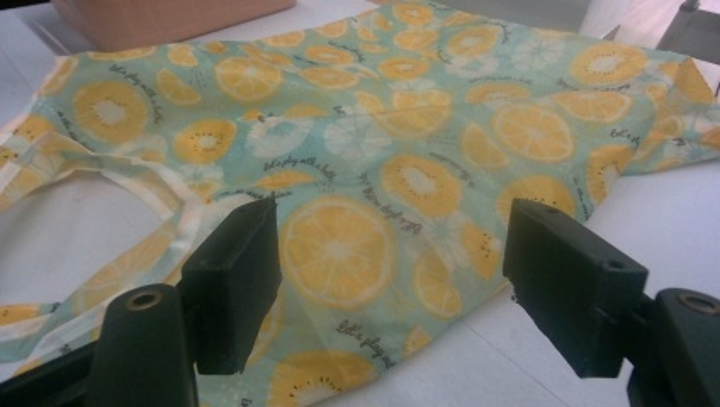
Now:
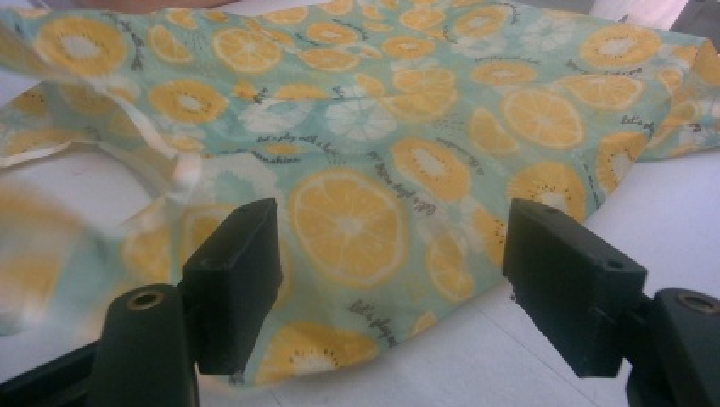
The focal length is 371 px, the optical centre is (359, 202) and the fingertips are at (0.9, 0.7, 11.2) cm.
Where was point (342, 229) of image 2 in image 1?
[330, 254]
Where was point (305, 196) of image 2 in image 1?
[296, 226]
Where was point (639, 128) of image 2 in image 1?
[627, 141]
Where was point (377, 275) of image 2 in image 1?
[364, 295]
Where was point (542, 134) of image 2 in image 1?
[532, 148]
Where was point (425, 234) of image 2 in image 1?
[411, 252]
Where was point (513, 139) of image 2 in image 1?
[504, 154]
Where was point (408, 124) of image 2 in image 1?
[402, 141]
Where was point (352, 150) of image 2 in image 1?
[347, 170]
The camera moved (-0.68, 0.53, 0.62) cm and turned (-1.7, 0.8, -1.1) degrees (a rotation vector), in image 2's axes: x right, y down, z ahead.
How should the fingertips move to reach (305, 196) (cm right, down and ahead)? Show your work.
Same point in image 1: (296, 226)
Lens distortion: small, but the point shifts too little to triangulate reliably
Depth ≈ 17.6 cm
Right of the camera = (x − centre x) × depth ÷ focal length = (305 − 359) × 17.6 ÷ 371 = -2.6 cm
Down from the camera = (y − centre y) × depth ÷ focal length = (196 − 202) × 17.6 ÷ 371 = -0.3 cm
Offset = (right, down, depth) − fingertips = (-2.6, -0.3, 17.6) − (0.9, 0.7, 11.2) = (-3.5, -1.0, 6.4) cm
Between the fingers? no
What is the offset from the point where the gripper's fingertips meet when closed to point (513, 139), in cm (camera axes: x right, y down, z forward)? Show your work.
Same point in image 1: (504, 154)
Lens distortion: small, but the point shifts too little to triangulate reliably
Depth ≈ 20.6 cm
Right of the camera = (x − centre x) × depth ÷ focal length = (513 − 359) × 20.6 ÷ 371 = 8.6 cm
Down from the camera = (y − centre y) × depth ÷ focal length = (139 − 202) × 20.6 ÷ 371 = -3.5 cm
Offset = (right, down, depth) − fingertips = (8.6, -3.5, 20.6) − (0.9, 0.7, 11.2) = (7.7, -4.2, 9.4) cm
Between the fingers? no
